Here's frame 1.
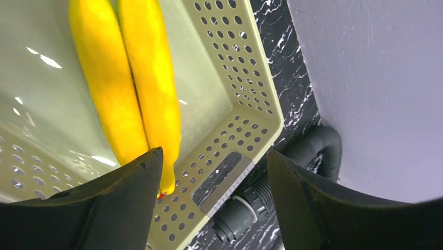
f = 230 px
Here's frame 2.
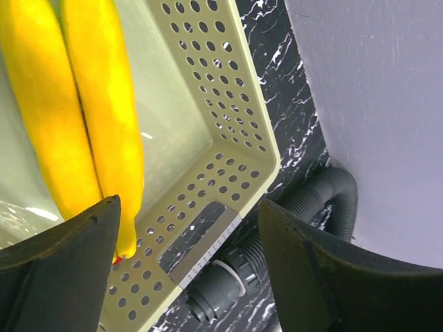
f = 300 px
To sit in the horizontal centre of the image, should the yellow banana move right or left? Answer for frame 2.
right
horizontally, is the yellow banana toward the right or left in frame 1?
left
